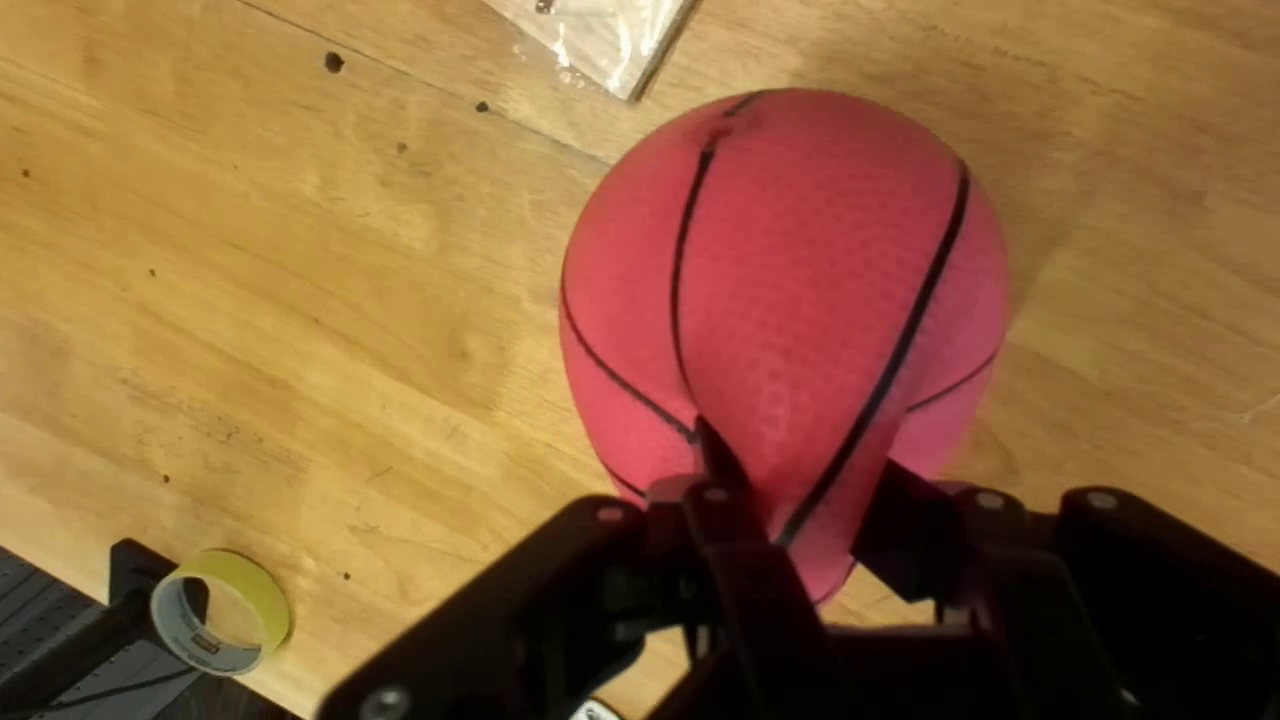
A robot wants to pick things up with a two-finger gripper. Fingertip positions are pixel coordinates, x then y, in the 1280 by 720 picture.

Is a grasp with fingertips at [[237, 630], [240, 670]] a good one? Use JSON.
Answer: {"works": true}

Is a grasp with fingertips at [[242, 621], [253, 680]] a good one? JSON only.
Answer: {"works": true}

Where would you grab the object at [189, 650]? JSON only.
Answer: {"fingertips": [[184, 557], [277, 655]]}

